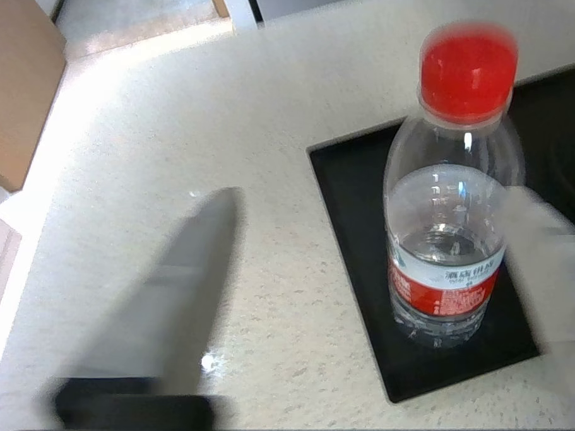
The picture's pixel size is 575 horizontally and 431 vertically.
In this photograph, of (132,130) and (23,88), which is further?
(23,88)

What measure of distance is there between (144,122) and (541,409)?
1.903 ft

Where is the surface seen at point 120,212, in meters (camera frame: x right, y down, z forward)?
(-0.192, -0.003, 0.501)

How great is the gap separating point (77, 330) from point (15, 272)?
1622 millimetres

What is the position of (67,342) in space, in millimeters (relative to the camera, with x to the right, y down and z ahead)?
(-204, 119, 404)

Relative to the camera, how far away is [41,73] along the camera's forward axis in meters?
2.551

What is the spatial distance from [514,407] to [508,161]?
0.195 m

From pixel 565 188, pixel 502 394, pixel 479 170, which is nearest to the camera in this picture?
pixel 479 170

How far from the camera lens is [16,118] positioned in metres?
2.204

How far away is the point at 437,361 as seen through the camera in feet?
0.970

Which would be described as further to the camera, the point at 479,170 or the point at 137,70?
the point at 137,70

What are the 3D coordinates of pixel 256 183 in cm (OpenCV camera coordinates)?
(-3.3, -3.6, 47.2)

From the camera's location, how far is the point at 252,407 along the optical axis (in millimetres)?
320

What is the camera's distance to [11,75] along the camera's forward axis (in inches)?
89.67

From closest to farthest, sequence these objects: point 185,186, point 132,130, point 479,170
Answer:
point 479,170, point 185,186, point 132,130

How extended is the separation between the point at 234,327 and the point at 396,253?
0.191m

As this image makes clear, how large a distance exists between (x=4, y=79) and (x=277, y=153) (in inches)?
90.13

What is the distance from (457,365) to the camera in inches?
11.39

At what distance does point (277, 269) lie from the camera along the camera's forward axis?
0.393 metres

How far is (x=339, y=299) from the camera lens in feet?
1.166

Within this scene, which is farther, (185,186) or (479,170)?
(185,186)

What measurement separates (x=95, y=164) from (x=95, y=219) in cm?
10.5

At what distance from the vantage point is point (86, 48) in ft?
10.427
